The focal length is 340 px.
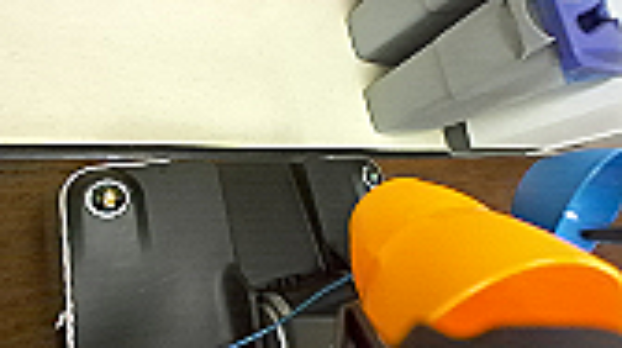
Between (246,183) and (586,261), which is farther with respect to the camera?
(246,183)

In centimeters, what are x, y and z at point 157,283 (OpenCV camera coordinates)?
(-22.0, 15.8, 48.1)

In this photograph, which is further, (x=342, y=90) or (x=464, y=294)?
(x=342, y=90)

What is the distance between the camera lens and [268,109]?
968mm

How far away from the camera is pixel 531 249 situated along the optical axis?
114 millimetres

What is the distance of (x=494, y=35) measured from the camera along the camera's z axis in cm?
85.0

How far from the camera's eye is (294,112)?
3.308ft

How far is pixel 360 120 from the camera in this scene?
3.642ft

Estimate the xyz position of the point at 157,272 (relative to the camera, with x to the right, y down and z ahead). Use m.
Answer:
(-0.222, 0.143, 0.486)

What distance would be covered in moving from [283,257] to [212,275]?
14.8 centimetres

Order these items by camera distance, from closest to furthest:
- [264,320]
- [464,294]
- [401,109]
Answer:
[464,294], [264,320], [401,109]

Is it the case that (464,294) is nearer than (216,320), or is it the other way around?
(464,294)

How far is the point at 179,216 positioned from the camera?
0.526 meters

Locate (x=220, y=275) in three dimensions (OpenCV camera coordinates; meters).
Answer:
(-0.141, 0.160, 0.522)

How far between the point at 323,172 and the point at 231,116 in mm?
340

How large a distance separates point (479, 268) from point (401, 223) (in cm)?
4.3

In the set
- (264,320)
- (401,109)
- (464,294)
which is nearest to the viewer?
(464,294)

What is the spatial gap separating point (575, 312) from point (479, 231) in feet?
0.165

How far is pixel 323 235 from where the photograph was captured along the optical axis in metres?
0.668

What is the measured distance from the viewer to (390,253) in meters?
0.140

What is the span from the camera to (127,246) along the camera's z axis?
478mm

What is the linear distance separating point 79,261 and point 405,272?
470mm

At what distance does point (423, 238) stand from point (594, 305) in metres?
0.066
